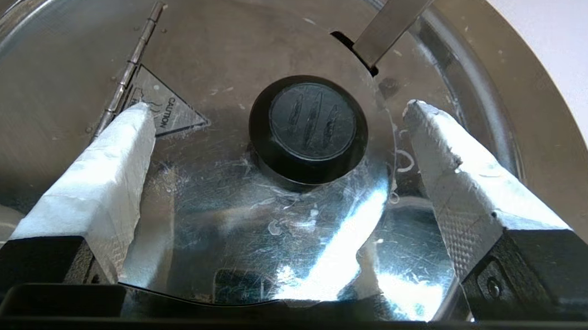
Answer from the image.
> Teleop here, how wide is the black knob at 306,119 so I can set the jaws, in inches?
Something like 1.6 in.
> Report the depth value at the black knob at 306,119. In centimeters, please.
The camera is 13.0 cm from the black knob at 306,119.
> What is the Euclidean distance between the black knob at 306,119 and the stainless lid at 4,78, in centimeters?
Looks like 12.8 cm.
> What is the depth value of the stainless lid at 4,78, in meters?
It's roughly 0.152 m from the lens.
